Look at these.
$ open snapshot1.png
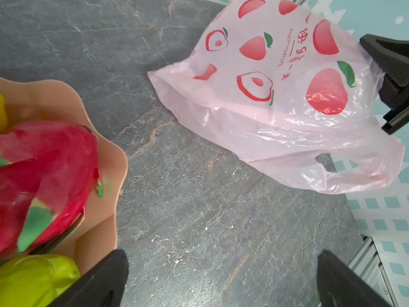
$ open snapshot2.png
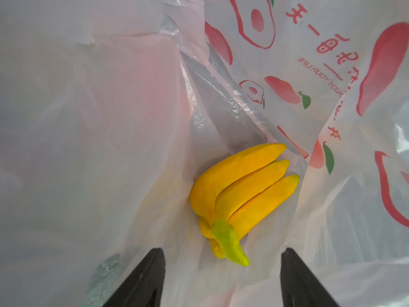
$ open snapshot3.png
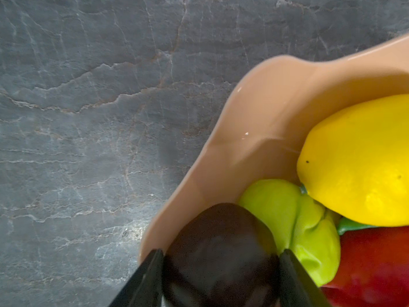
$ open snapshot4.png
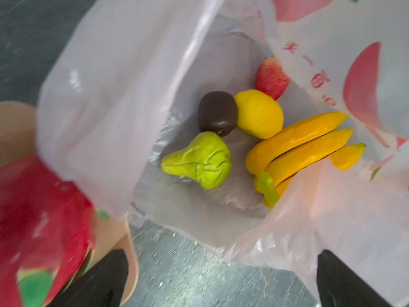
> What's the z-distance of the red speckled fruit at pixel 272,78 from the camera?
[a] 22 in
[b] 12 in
b
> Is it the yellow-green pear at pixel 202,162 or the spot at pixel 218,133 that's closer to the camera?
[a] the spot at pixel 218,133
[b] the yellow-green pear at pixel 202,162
b
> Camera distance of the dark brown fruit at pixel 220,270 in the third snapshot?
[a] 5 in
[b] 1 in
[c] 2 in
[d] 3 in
d
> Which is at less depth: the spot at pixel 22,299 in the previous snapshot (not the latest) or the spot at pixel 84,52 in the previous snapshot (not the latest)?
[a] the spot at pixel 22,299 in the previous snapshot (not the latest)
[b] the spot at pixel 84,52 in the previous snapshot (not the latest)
b
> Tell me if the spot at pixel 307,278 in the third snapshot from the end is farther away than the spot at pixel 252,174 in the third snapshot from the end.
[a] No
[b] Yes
a
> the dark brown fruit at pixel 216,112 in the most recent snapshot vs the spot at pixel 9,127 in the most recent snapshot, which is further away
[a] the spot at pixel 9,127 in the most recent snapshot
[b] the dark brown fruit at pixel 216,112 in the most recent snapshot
b
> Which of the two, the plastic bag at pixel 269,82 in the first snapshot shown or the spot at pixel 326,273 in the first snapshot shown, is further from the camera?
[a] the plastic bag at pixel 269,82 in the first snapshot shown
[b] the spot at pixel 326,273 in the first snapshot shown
a
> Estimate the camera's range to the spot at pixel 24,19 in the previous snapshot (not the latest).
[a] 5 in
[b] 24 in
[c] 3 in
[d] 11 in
a
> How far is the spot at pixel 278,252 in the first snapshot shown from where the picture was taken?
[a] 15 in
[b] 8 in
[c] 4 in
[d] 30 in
a
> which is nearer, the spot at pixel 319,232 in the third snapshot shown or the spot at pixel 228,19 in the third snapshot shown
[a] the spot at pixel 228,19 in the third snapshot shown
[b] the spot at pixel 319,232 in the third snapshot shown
b
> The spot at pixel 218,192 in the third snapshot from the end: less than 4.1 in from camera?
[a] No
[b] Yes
a
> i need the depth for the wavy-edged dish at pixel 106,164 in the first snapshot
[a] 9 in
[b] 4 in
a
